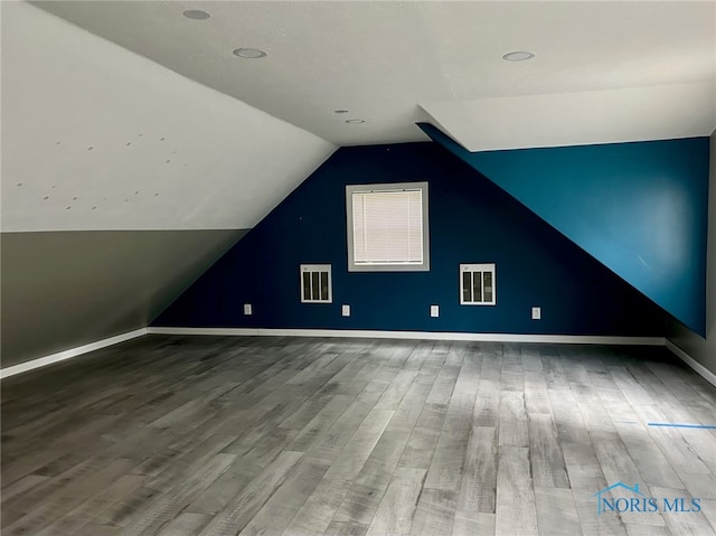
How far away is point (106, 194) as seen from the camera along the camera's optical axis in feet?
12.4

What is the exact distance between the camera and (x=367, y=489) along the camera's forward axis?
2.80 meters

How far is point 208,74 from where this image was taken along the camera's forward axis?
10.6 ft

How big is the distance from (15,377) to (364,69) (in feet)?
12.7

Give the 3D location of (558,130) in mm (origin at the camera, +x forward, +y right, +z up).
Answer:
(4469, 1508, 1033)

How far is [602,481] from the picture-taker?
9.29 ft

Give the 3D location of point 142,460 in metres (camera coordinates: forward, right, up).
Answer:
(3.21, -1.16, -1.04)

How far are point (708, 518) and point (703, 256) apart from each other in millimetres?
2686

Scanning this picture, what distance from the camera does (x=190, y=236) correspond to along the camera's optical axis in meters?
5.51

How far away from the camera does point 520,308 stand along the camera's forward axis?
6039 millimetres

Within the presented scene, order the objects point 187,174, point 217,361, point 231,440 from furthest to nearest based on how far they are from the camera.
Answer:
1. point 217,361
2. point 187,174
3. point 231,440

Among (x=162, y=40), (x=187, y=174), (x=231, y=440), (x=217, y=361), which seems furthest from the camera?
(x=217, y=361)

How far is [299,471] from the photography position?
9.93ft

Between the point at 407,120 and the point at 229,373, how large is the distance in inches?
102

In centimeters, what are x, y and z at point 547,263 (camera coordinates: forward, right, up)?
(593, 189, 4)

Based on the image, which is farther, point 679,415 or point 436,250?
point 436,250

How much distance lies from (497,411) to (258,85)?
8.37ft

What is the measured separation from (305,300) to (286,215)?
97cm

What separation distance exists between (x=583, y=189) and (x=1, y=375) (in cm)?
498

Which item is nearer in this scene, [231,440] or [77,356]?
[231,440]

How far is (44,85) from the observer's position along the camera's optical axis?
2623mm

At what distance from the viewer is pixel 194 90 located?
3438 millimetres
